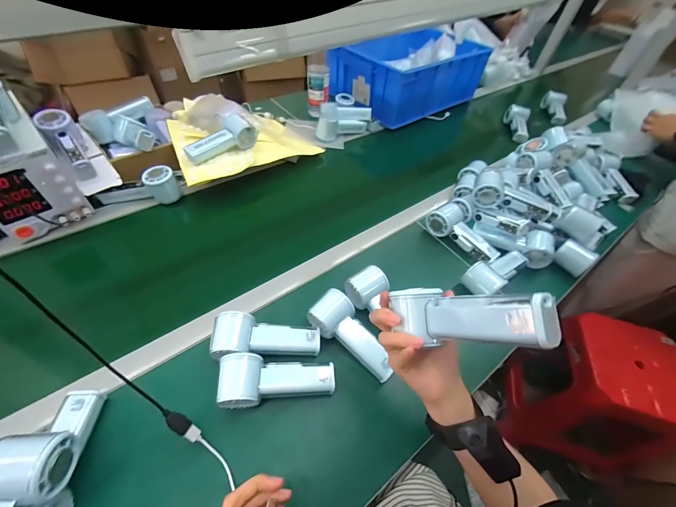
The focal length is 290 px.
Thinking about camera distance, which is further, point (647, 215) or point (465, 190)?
point (647, 215)

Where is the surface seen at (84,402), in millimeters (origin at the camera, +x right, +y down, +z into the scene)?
(-310, 182, 360)

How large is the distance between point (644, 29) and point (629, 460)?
6.214ft

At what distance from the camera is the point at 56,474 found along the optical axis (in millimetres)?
285

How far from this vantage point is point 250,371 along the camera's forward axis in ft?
1.252

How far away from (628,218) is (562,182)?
27.2 cm

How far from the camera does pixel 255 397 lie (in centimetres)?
37.1

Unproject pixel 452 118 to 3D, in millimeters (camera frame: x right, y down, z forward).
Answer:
(500, -590, 1280)

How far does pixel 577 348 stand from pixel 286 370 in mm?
901

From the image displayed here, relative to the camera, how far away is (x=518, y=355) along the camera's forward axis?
111.2 cm

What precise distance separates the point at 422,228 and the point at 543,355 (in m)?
0.778

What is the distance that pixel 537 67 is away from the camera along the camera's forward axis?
56.47 inches

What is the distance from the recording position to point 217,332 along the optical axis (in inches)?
16.12

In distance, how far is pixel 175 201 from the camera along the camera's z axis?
0.644 metres

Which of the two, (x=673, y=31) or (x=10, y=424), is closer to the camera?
(x=10, y=424)

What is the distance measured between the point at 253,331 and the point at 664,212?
103.4cm

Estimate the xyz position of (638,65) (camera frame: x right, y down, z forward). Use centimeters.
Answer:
(135.7, -84.9, 132.6)

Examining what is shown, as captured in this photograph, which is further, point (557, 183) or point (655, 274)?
point (655, 274)

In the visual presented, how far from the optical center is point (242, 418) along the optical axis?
0.385 meters

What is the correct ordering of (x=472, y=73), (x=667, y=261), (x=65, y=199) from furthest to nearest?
(x=472, y=73) > (x=667, y=261) > (x=65, y=199)

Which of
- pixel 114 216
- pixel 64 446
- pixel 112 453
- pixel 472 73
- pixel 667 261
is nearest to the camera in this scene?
pixel 64 446

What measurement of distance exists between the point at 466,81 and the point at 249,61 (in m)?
1.066

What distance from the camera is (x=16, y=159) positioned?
460 mm
